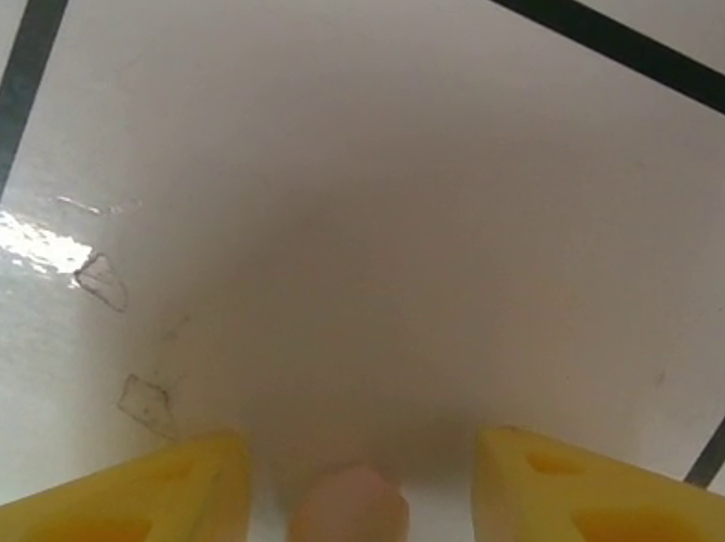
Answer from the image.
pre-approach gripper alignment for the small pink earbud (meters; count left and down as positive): (+0.001, +0.004)
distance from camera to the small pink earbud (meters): 0.088
